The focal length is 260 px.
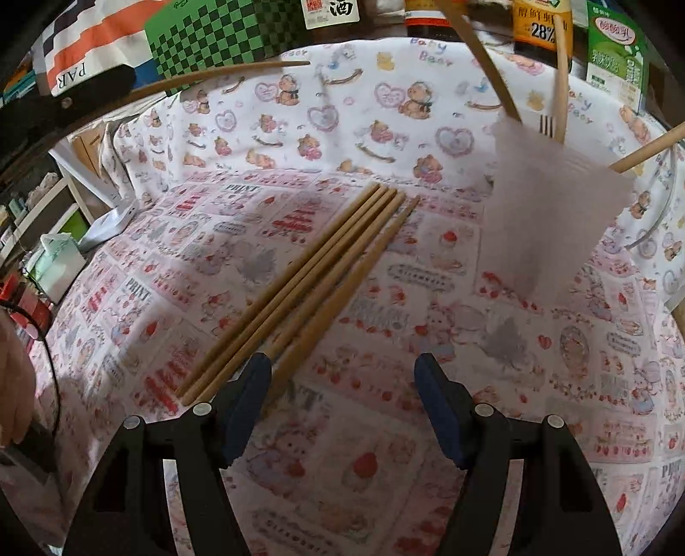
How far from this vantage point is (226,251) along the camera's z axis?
206 millimetres

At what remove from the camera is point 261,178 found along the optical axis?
288 millimetres

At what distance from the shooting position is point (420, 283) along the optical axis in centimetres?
16.3

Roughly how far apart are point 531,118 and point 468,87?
2.75 inches

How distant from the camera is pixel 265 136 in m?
0.265

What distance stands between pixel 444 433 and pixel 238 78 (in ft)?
1.132

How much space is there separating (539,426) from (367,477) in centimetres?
7.6

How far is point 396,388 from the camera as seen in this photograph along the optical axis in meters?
0.123

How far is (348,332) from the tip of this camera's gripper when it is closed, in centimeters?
2.0

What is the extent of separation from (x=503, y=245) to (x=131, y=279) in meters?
0.325

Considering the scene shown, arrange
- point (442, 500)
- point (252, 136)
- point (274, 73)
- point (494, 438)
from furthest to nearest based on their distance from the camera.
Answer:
point (252, 136), point (274, 73), point (442, 500), point (494, 438)

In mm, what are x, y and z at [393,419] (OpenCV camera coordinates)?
(24, 62, 113)

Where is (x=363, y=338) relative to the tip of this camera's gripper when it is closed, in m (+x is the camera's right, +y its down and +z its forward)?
(0.010, -0.009, 0.014)

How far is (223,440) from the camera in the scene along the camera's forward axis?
63 millimetres

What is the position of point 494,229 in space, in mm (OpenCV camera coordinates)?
(105, -40, 157)

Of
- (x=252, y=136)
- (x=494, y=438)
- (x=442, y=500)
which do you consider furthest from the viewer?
(x=252, y=136)

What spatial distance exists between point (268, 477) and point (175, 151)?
17.27 inches

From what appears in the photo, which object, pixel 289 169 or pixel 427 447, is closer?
pixel 427 447

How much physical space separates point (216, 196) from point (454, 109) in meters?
0.274

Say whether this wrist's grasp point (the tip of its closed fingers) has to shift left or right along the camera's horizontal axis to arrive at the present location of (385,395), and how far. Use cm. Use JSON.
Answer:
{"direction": "right", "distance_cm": 2.0}

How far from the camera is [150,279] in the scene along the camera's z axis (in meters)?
0.198

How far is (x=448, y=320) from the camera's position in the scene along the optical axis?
143 mm

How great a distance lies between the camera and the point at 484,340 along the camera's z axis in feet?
0.433

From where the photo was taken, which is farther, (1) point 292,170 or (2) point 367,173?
(1) point 292,170

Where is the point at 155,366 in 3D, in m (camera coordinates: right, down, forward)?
(-0.128, 0.054, 0.140)

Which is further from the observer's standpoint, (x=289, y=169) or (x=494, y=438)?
(x=289, y=169)

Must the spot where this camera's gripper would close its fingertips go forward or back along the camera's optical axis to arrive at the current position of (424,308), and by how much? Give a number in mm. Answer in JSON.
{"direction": "forward", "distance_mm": 21}
